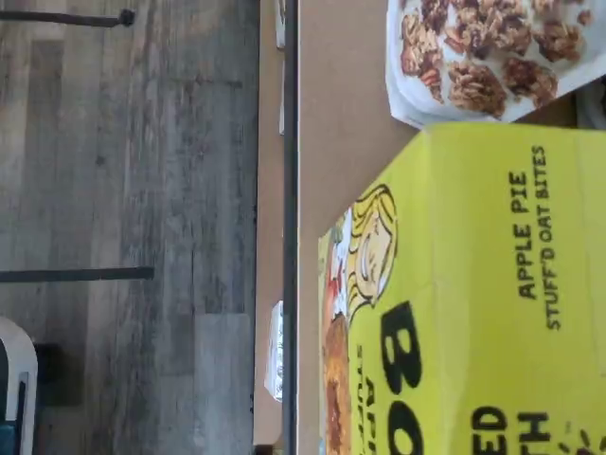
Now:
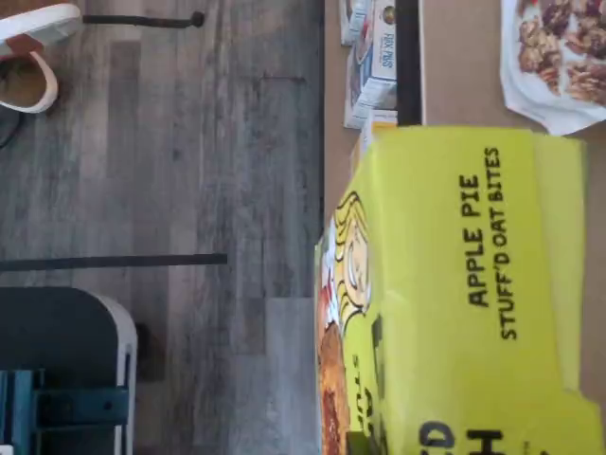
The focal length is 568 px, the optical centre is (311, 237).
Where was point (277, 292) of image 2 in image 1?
[208, 308]
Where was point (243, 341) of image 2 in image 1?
[170, 361]
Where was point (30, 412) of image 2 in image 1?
out of view
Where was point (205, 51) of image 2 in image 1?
[134, 52]
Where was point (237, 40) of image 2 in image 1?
[168, 40]
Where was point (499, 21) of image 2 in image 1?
[387, 16]
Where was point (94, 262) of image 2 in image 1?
[6, 276]
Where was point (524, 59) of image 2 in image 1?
[405, 59]
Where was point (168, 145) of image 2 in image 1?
[91, 150]
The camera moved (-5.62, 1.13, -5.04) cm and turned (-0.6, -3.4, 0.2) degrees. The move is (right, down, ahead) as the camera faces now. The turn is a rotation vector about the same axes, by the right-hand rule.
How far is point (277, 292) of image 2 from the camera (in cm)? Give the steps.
In image 1: (208, 308)
Lens distortion: small
Corrected for the turn = (208, 308) rotated by (0.6, 3.4, -0.2) degrees = (243, 302)
Disparity in x = 243 - 277 = -34 px
Pixels from centre = 243 - 311 = -68 px
Depth = (focal length * move right - pixels from centre * move ahead) / disparity = (568 * (-5.62) - (-68) * (-5.04)) / (-34) = (-3192.16 - 342.72) / (-34) = -3534.88 / (-34) = 104.0 cm
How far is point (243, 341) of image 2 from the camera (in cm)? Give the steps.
In image 1: (170, 361)
Lens distortion: small
Corrected for the turn = (170, 361) rotated by (0.6, 3.4, -0.2) degrees = (206, 354)
Disparity in x = 206 - 243 = -37 px
Pixels from centre = 206 - 311 = -105 px
Depth = (focal length * move right - pixels from centre * move ahead) / disparity = (568 * (-5.62) - (-105) * (-5.04)) / (-37) = (-3192.16 - 529.2) / (-37) = -3721.36 / (-37) = 100.6 cm
